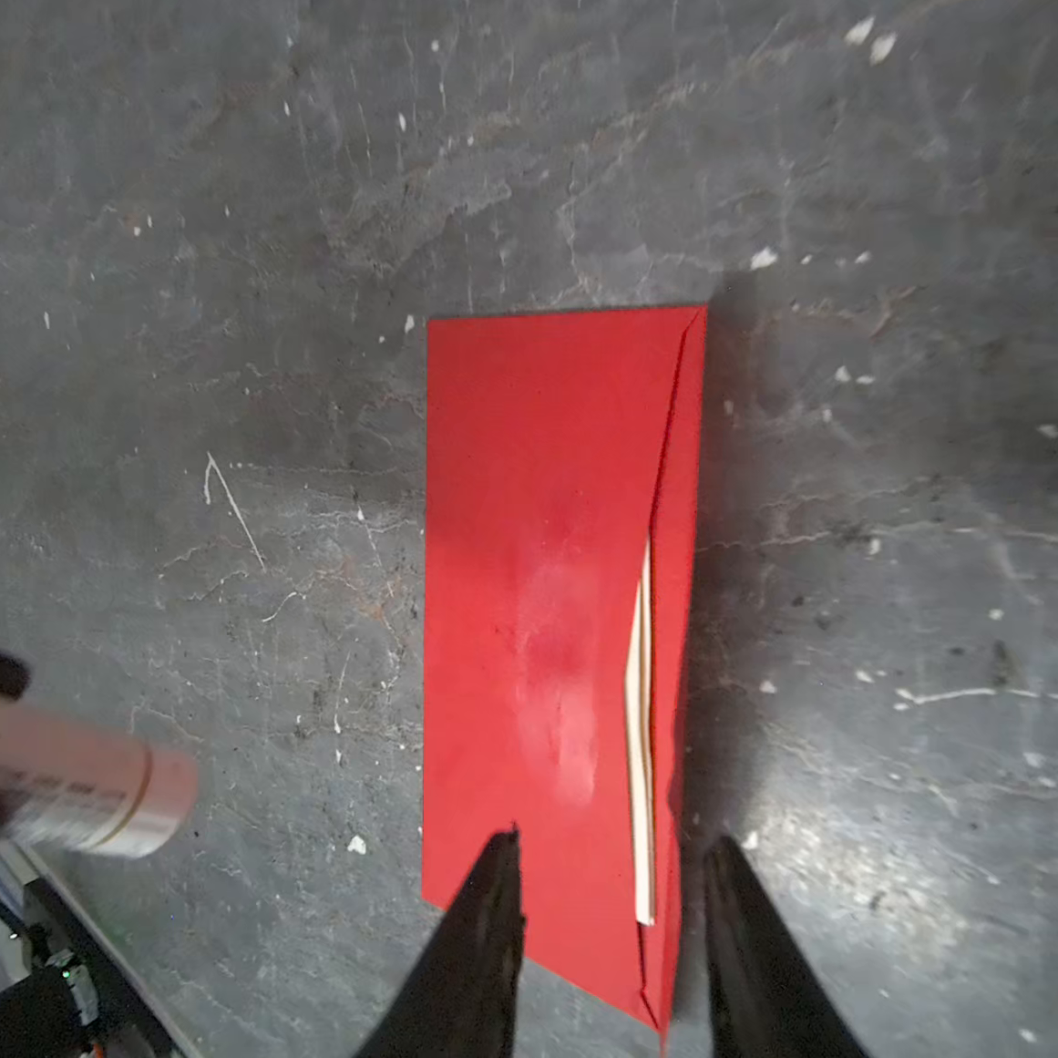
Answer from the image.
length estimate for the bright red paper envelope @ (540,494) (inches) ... 8.7
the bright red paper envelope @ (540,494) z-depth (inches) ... 8.3
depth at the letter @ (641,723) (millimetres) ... 198
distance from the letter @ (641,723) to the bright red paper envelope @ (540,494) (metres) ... 0.079
